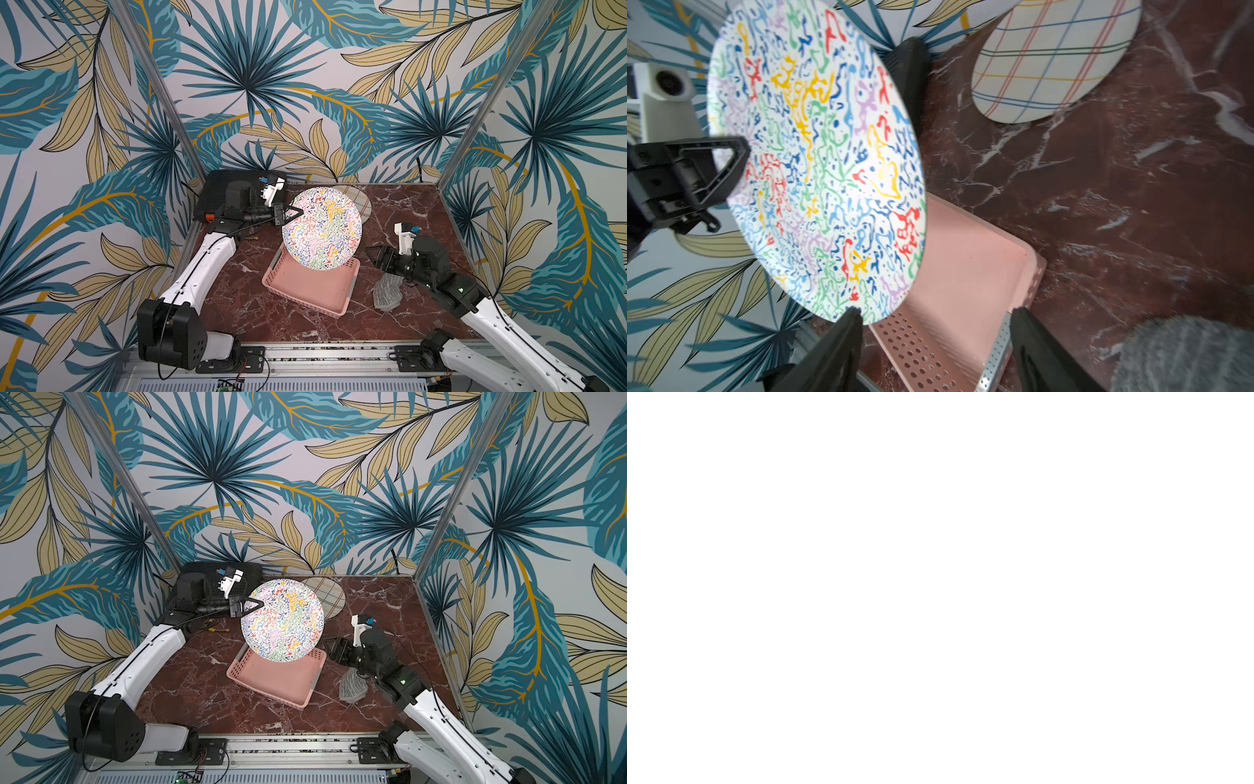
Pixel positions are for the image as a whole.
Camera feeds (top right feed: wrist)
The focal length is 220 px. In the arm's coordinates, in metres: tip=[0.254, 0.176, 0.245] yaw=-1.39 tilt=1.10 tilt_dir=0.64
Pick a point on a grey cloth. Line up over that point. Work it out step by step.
Grey cloth: at (1185, 353)
Going straight down, the gripper lands at: (1070, 314)
Offset right in the image ~ 0.080 m
Offset up in the image ~ -0.021 m
Image right, in the arm's axes = (cos(yaw), sin(yaw)) = (cos(-1.39), sin(-1.39)) = (0.180, -0.984)
Image up, in the arm's axes = (-sin(yaw), cos(yaw)) = (0.984, 0.180)
Move = offset right * image right + offset up * image up = 0.080 * (0.180, -0.984) + (-0.021) * (0.984, 0.180) = (-0.006, -0.083) m
New position = tip + move = (0.254, 0.176) + (-0.006, -0.083) = (0.248, 0.093) m
Length of the move = sqrt((-0.006)**2 + (-0.083)**2) = 0.083 m
Lined up already (within 0.02 m)? 0.083 >= 0.02, so no
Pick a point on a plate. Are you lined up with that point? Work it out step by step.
Plate: at (817, 162)
Going straight down, the gripper lands at: (1070, 314)
Offset right in the image ~ -0.098 m
Offset up in the image ~ 0.100 m
Image right, in the arm's axes = (cos(yaw), sin(yaw)) = (cos(-1.39), sin(-1.39)) = (0.180, -0.984)
Image up, in the arm's axes = (-sin(yaw), cos(yaw)) = (0.984, 0.180)
Move = offset right * image right + offset up * image up = -0.098 * (0.180, -0.984) + 0.100 * (0.984, 0.180) = (0.081, 0.114) m
New position = tip + move = (0.254, 0.176) + (0.081, 0.114) = (0.335, 0.290) m
Length of the move = sqrt(0.081**2 + 0.114**2) = 0.140 m
Lined up (within 0.02 m)? 0.140 >= 0.02, so no
